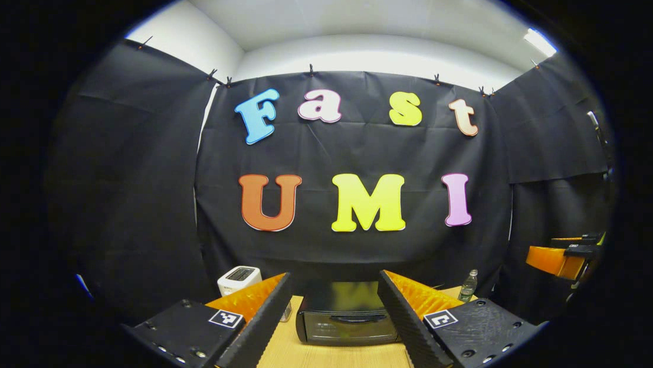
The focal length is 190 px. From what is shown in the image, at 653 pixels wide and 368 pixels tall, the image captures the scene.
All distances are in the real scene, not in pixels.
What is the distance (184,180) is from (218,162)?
21.0 centimetres

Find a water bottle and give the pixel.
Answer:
(468,285)

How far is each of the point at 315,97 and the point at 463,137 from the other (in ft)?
2.840

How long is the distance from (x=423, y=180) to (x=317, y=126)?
23.71 inches

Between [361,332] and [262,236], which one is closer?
[361,332]

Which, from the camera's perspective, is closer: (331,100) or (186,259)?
(186,259)

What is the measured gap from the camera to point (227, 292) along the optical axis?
469 millimetres

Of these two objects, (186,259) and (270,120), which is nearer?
(186,259)

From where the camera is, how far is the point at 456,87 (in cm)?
87.5

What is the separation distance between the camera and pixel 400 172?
33.40 inches

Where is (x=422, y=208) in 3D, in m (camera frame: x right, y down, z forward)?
(0.444, 0.124, 0.784)

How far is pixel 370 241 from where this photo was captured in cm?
77.2

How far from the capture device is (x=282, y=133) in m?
0.913

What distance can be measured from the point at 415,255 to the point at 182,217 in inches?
43.90

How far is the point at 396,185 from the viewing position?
831 mm

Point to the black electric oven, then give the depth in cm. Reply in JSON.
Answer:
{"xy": [347, 319], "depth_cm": 32.5}

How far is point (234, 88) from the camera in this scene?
963mm

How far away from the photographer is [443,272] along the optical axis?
69.9cm

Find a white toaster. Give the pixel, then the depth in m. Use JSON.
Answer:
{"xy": [239, 279], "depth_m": 0.545}

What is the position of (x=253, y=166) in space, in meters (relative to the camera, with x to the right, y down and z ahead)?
(-0.362, -0.099, 0.881)

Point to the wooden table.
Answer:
[329, 367]
